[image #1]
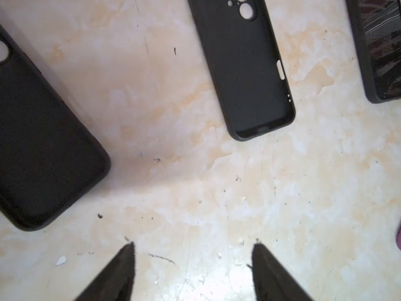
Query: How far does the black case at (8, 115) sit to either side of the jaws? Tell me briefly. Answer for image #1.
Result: 134 millimeters to the left, more or less.
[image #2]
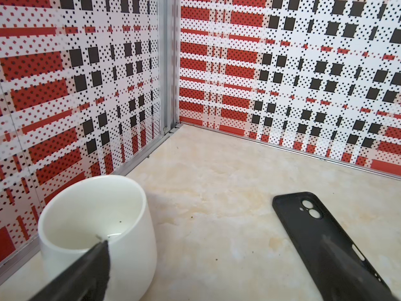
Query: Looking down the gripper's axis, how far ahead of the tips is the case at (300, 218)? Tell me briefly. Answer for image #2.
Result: About 162 millimeters, forward only.
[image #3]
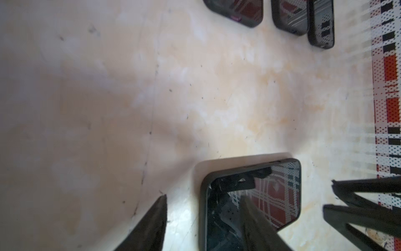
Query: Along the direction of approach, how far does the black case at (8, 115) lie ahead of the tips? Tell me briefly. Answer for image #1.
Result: About 73 millimeters, forward only.
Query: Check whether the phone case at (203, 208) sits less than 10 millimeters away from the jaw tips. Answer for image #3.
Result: No
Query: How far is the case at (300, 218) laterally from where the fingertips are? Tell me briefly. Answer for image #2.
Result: Around 127 millimeters to the right.
